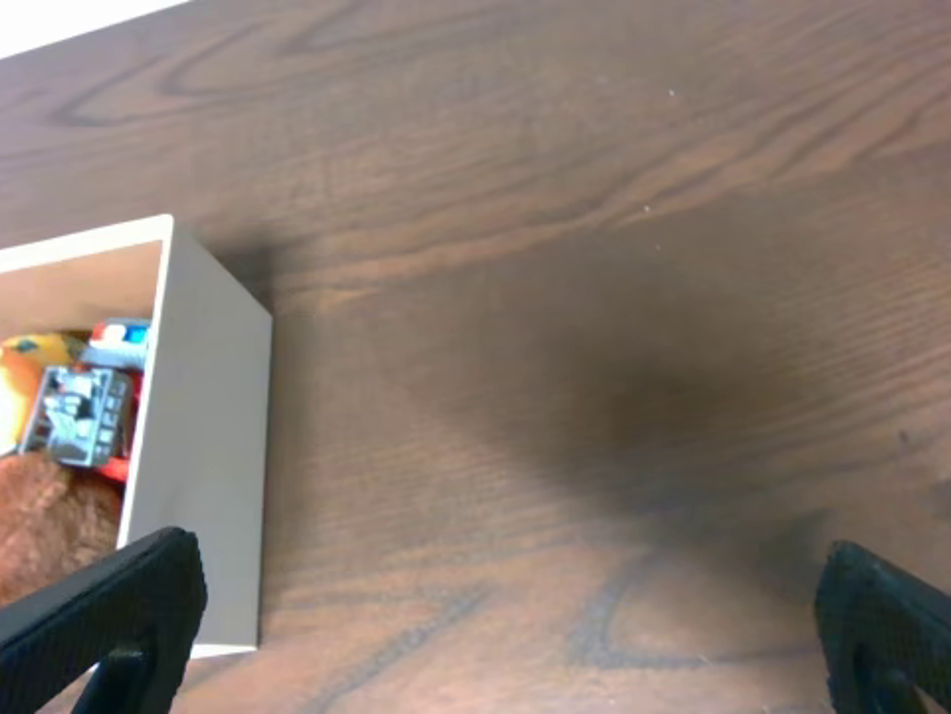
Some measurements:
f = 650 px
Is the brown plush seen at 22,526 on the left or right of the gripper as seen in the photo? left
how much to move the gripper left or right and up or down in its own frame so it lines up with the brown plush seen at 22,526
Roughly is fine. left: 20 cm, down: 10 cm
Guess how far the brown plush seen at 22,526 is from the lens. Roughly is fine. 26 cm
